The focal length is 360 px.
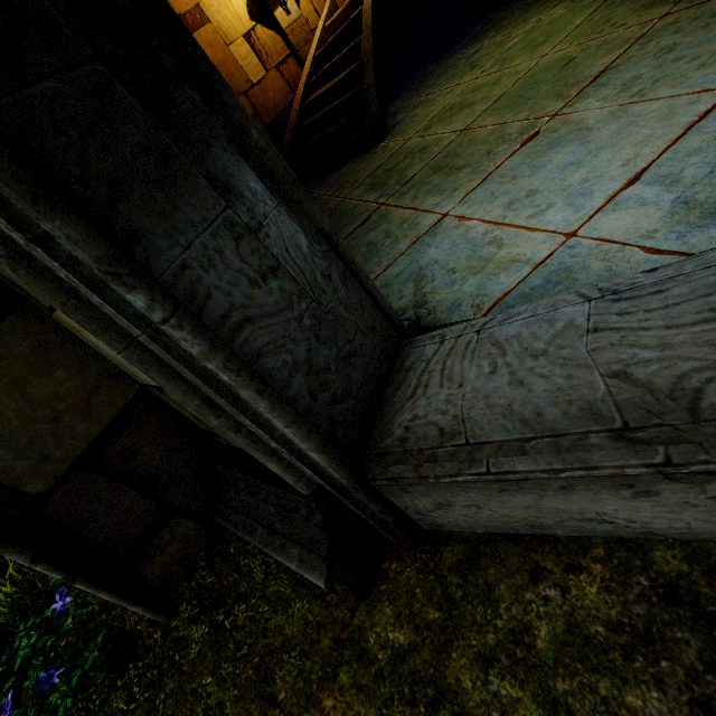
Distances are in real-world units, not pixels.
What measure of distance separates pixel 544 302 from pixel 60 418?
1.98 metres

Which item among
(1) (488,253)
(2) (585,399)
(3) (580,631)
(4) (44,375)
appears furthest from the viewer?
(1) (488,253)

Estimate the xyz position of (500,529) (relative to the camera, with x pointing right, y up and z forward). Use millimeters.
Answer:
(553, -666, 1389)

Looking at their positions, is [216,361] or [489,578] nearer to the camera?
[216,361]

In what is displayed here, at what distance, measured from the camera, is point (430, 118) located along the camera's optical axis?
183 inches

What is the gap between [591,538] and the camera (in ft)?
4.13

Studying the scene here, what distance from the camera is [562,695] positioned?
1.04 metres

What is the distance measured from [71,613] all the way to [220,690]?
1.33 meters

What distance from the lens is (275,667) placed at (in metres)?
1.45

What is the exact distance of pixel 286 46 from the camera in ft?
22.3

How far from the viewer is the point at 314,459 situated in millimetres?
1186

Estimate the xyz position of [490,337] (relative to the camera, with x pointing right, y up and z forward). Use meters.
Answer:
(0.50, 0.08, 1.36)

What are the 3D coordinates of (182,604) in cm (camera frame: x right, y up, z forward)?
(-86, -121, 176)

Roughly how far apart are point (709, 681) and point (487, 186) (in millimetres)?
2730

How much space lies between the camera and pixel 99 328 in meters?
0.88

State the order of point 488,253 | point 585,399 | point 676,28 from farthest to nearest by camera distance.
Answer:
point 676,28
point 488,253
point 585,399

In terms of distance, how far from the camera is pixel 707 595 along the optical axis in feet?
3.35

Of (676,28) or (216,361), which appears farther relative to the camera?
(676,28)

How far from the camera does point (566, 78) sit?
302cm

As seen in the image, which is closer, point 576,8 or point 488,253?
point 488,253

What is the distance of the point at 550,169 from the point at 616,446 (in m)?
2.11

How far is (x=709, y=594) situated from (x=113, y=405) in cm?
224

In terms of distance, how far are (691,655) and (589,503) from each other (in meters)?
0.44
